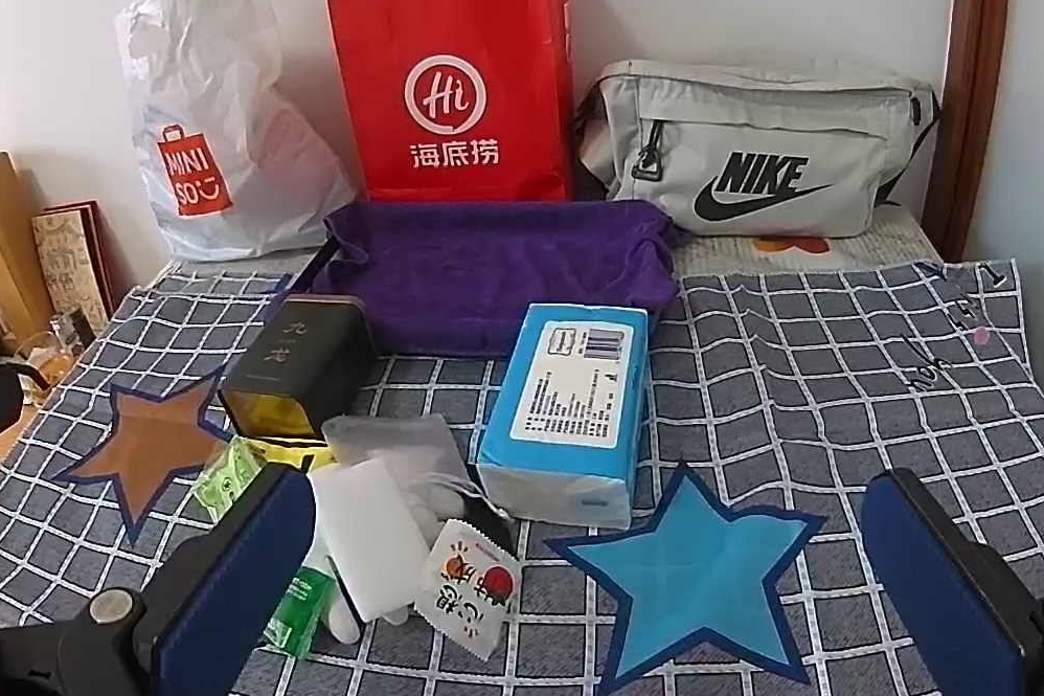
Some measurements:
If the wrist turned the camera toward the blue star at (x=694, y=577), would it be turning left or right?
Right

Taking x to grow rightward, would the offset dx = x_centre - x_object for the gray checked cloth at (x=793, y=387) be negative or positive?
Negative

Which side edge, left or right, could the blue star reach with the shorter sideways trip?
Right

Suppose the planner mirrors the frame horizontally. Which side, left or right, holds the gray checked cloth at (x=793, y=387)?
Left

